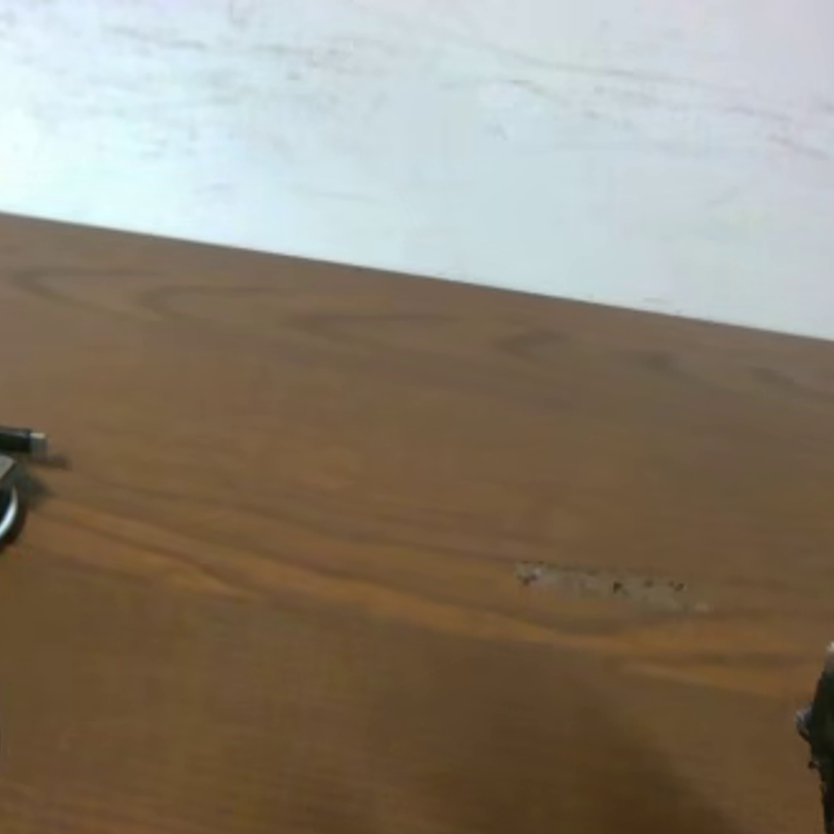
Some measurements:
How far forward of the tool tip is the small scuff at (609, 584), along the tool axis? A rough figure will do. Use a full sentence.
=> The approach depth from the fingertips to the small scuff at (609, 584) is about 22 cm.
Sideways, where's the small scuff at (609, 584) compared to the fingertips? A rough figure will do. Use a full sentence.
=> Centering the tool tip on the small scuff at (609, 584) calls for a sideways translation of 9 cm to the right.
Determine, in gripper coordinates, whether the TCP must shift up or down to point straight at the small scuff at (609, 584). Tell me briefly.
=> It's down.
